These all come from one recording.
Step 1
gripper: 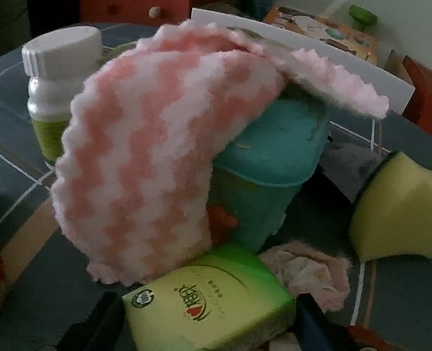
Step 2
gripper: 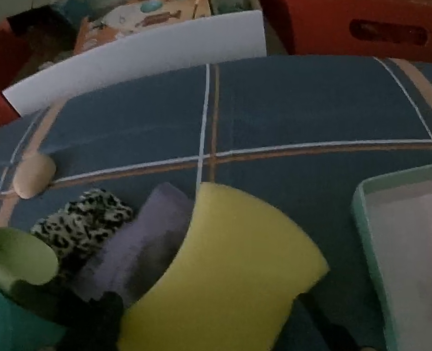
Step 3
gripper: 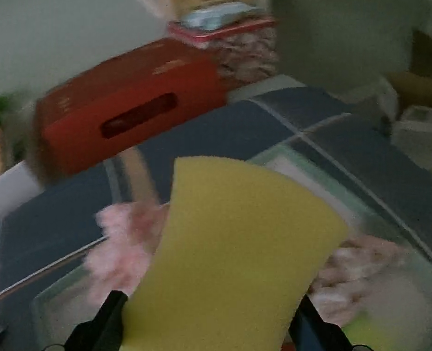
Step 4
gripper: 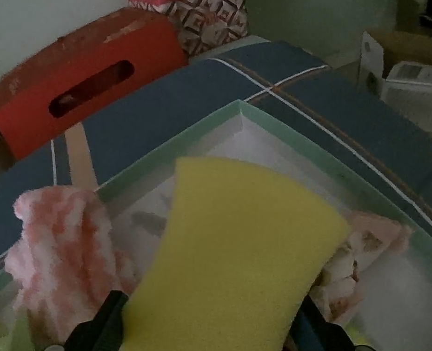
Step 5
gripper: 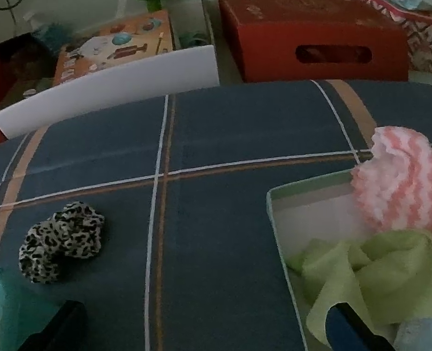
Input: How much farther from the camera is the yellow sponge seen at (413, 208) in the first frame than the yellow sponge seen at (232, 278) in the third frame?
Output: 3.5 cm.
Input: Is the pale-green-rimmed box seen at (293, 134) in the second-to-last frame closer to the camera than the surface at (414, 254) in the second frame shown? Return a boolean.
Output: False
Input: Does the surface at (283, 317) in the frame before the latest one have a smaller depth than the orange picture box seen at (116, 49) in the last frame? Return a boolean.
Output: True
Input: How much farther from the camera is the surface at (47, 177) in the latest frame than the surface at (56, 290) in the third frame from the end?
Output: 8.7 cm.
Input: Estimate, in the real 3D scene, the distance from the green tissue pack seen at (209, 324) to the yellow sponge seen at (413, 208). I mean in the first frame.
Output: Roughly 12.6 cm.
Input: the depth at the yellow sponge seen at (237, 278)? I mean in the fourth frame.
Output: Roughly 10.1 cm.
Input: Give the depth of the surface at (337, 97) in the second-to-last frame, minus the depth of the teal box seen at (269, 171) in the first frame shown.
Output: 16.0 cm.
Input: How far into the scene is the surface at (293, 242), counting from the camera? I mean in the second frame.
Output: Roughly 12.4 cm.
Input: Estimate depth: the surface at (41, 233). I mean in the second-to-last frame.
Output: Roughly 12.8 cm.
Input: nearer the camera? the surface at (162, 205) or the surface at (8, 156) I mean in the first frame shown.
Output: The surface at (162, 205).
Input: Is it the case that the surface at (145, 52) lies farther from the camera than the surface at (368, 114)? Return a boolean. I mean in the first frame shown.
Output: False
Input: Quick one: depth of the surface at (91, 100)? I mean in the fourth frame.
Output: Roughly 41.8 cm.
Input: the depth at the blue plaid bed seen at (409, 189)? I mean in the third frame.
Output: Roughly 25.9 cm.
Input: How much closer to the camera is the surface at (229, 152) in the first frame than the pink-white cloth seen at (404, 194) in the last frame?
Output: 7.5 cm.
